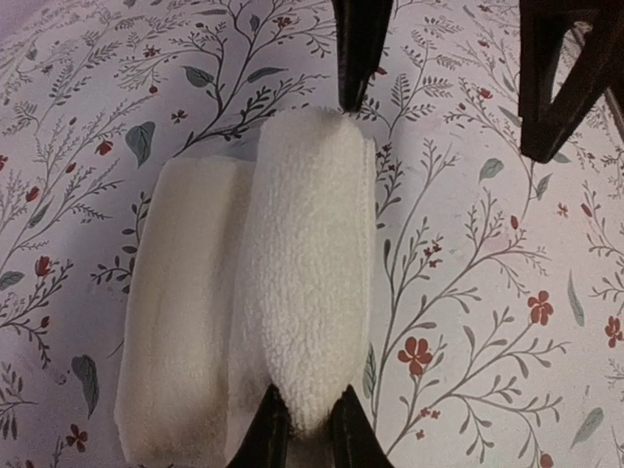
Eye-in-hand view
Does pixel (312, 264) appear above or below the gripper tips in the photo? above
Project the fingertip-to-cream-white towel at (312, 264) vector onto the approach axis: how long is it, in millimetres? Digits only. 12
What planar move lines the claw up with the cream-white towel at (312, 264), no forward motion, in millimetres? right: 0, then up: 41
